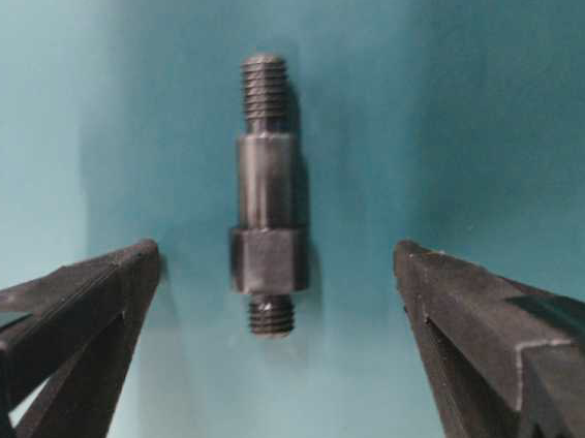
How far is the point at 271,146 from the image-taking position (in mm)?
148

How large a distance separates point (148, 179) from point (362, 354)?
0.222 ft

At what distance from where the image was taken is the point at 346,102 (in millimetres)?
158

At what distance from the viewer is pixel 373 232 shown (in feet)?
0.534

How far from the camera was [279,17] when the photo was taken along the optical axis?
0.505 ft

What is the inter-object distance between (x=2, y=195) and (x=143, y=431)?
0.067m

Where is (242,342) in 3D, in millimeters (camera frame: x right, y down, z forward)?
(-12, 31, 165)

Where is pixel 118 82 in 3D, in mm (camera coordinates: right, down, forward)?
(-40, -31, 154)

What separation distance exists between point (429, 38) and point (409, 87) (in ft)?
0.038

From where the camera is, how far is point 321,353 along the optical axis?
16.7cm

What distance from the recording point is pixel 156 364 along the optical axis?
165mm

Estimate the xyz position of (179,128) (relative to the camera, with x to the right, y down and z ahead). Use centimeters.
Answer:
(-2.6, -2.1, 15.6)

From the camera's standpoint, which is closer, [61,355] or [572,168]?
[61,355]

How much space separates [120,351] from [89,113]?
55mm

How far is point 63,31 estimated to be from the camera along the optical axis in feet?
0.498

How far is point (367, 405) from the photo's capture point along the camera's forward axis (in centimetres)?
16.9

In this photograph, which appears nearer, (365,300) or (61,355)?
(61,355)

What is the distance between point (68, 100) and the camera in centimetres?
15.4

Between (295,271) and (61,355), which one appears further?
(295,271)

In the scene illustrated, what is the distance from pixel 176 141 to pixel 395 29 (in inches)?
2.23

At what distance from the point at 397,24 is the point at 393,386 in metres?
0.088
